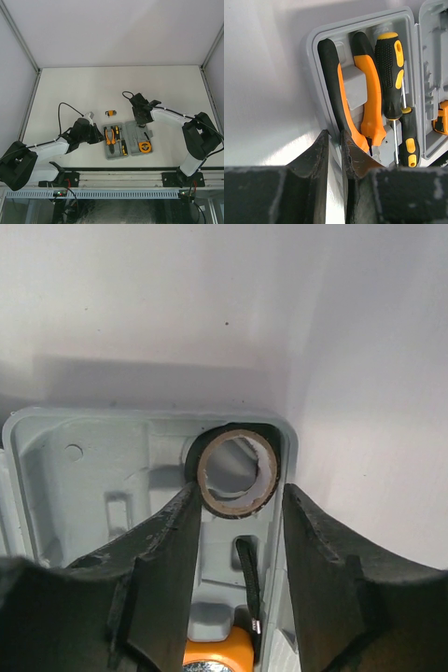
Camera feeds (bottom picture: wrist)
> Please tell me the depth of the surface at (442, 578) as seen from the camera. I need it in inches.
The surface at (442, 578) sits about 1.4in away.
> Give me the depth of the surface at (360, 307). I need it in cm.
About 16.0cm.
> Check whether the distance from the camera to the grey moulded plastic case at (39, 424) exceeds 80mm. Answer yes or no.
yes
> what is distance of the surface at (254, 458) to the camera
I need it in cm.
Its depth is about 17.1cm.
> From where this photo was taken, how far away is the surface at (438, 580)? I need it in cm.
Estimated at 3.7cm.
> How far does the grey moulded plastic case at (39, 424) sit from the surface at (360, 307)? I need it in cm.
15.0cm or so.
